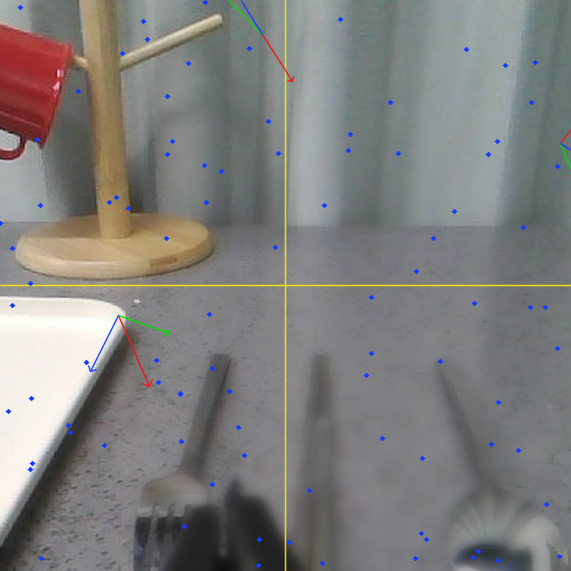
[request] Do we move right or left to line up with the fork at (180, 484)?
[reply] left
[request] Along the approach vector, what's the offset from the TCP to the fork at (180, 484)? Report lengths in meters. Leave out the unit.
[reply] 0.138
